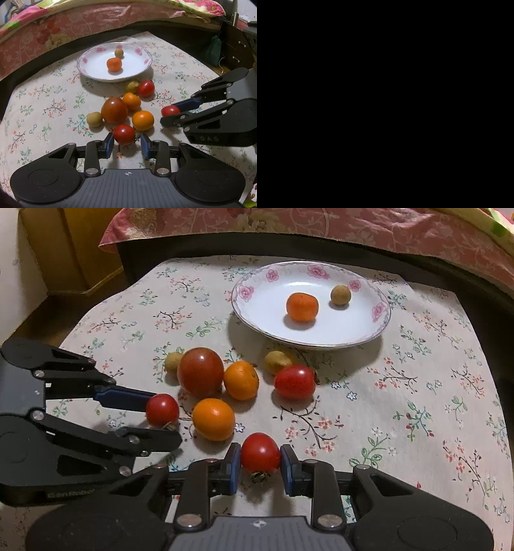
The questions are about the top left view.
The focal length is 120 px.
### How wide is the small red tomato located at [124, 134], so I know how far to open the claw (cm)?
2.7

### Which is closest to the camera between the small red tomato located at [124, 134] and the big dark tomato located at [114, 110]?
small red tomato

